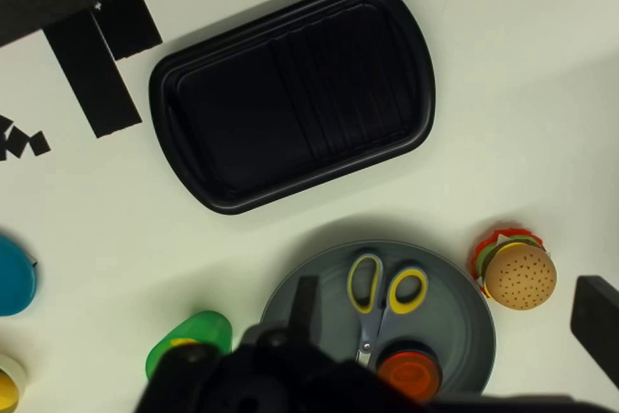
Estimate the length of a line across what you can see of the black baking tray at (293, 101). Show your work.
Physical size ≈ 25.6 cm
Edge pixels: (161, 147), (427, 50)
Size in the image = √((427 − 161)² + (147 − 50)²) = 283 px
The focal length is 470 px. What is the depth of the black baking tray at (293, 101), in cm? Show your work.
Distance = focal length × physical size / size in the image = 470 × 25.6 / 283 = 42.5 cm
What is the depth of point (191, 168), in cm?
44.2
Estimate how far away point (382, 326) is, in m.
0.500
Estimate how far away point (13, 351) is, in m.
0.531
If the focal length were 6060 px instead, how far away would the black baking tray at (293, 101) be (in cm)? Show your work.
Distance = focal length × physical size / size in the image = 6060 × 25.6 / 283 = 548.2 cm
